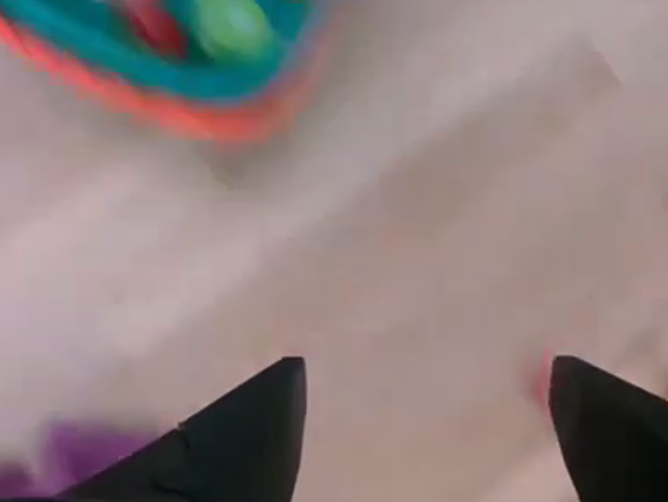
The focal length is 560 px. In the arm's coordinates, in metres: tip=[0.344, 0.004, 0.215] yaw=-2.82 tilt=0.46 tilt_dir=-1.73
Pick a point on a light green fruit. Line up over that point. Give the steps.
Light green fruit: pixel (235, 35)
Going straight down, the gripper lands at: (316, 344)
Gap right in the image ≈ -0.047 m
Gap up in the image ≈ 0.171 m
Image right, in the arm's axes = (cos(yaw), sin(yaw)) = (cos(-2.82), sin(-2.82)) = (-0.949, -0.316)
Image up, in the arm's axes = (-sin(yaw), cos(yaw)) = (0.316, -0.949)
Move = gap right * image right + gap up * image up = -0.047 * (-0.949, -0.316) + 0.171 * (0.316, -0.949) = (0.099, -0.147) m
New position = tip + move = (0.344, 0.004) + (0.099, -0.147) = (0.443, -0.143) m
Length of the move = sqrt(0.099^2 + (-0.147)^2) = 0.177 m
Lined up before moving (within 0.02 m)? 0.177 >= 0.02, so no
